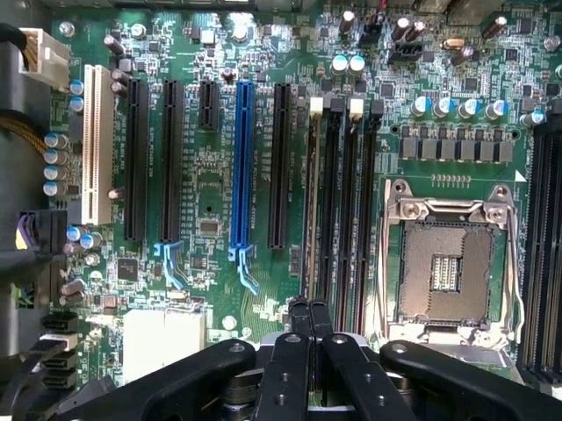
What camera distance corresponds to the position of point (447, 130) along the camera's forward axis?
190mm

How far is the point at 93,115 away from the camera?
184 millimetres

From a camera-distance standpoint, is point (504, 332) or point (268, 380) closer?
point (268, 380)

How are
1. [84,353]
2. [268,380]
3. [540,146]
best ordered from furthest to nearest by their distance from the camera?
[84,353] → [540,146] → [268,380]

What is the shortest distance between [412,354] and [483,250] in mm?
120

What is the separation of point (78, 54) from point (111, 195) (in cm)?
8.5

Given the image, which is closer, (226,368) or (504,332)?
(226,368)

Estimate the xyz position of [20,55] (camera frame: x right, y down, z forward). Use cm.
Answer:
(-13.1, -8.0, 17.3)

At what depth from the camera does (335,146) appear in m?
0.190

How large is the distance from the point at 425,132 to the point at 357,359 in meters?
0.140

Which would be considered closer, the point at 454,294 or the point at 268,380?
the point at 268,380

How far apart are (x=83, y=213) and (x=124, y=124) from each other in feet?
0.180

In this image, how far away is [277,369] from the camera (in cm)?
9.0

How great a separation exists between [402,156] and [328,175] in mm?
41

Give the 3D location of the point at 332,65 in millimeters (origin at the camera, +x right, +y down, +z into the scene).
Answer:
(28, -80, 185)

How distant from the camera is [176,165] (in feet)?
0.635

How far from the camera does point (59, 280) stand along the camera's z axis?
0.196m

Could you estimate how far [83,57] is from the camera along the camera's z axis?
0.196m

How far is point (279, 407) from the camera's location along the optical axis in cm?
7.3

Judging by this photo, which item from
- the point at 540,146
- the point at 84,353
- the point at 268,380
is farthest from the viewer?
the point at 84,353

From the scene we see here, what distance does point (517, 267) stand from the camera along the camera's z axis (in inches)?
7.51

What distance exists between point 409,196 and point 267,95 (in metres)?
0.098

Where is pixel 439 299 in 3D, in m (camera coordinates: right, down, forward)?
(0.089, 0.048, 0.193)
